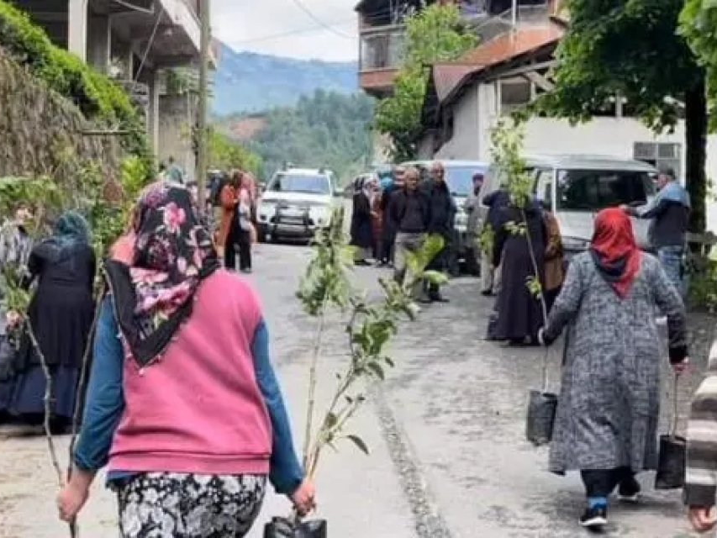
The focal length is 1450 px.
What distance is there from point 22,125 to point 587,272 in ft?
35.7

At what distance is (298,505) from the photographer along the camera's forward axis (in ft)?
14.1

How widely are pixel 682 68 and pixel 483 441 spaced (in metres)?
9.94

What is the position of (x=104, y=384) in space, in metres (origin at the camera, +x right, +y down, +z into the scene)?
(-0.72, 0.33, 4.10)

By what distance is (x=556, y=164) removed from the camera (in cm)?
1973

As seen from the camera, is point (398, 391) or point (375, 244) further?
point (375, 244)

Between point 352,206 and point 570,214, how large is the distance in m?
9.21

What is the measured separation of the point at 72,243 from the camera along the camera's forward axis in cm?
1008

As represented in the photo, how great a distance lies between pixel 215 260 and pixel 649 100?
1613 centimetres

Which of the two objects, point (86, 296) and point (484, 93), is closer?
point (86, 296)

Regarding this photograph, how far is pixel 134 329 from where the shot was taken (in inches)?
158

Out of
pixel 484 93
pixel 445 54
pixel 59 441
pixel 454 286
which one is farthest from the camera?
pixel 445 54

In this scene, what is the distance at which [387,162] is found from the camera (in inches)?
2520

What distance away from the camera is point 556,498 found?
337 inches

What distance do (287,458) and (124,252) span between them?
0.77 m

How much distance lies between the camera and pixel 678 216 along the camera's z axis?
54.4ft

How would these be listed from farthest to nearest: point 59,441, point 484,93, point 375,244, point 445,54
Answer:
point 445,54
point 484,93
point 375,244
point 59,441

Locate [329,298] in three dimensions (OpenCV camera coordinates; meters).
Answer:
(-0.11, 0.11, 5.39)

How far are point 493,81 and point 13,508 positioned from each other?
3255 centimetres

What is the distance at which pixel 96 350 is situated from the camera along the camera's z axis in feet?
13.5

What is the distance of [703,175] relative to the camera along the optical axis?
842 inches

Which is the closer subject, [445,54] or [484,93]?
[484,93]

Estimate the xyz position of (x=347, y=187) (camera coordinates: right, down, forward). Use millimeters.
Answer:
(-285, -2137, 37783)
